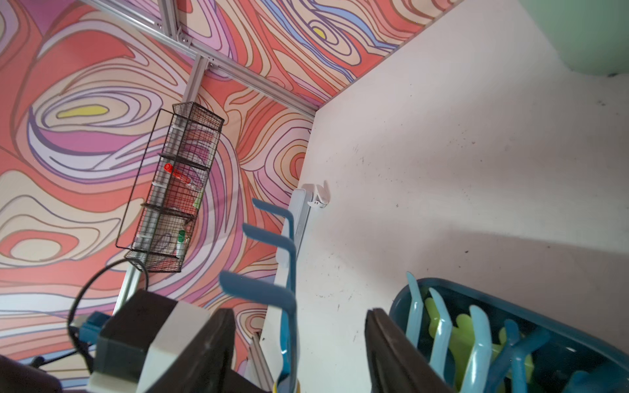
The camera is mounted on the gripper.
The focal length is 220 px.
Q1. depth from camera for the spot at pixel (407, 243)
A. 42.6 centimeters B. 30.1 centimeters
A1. B

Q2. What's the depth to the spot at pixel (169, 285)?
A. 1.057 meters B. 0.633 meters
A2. B

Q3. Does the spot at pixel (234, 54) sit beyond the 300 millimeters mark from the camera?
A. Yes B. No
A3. A

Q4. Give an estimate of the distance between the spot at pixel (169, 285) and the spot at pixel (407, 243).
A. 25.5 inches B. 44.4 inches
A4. A

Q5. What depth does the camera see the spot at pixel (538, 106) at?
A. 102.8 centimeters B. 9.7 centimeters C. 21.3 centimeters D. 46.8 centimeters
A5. C

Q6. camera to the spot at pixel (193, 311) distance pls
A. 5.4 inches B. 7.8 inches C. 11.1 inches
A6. A

